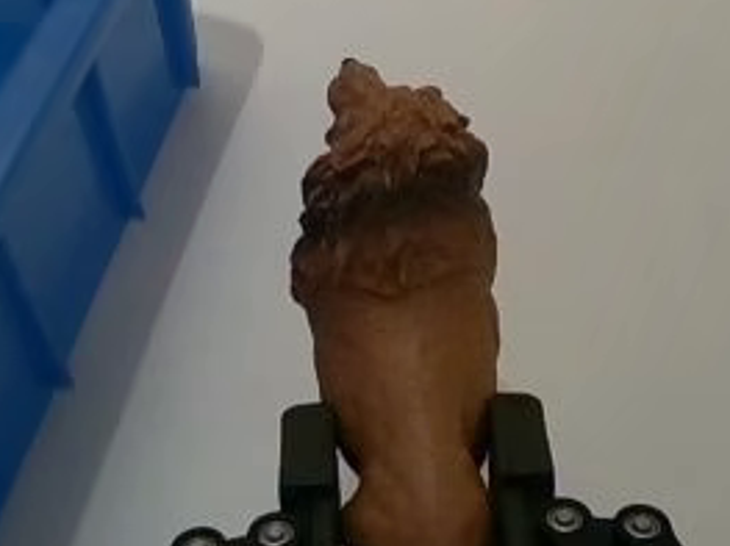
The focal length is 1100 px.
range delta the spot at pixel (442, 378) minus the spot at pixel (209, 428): -71 millimeters
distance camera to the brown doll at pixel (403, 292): 164 millimeters
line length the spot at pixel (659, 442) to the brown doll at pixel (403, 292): 93 millimeters
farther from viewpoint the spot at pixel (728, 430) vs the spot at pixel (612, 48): the spot at pixel (612, 48)
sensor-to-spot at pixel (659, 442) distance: 231 millimeters
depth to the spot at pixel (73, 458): 229 millimeters
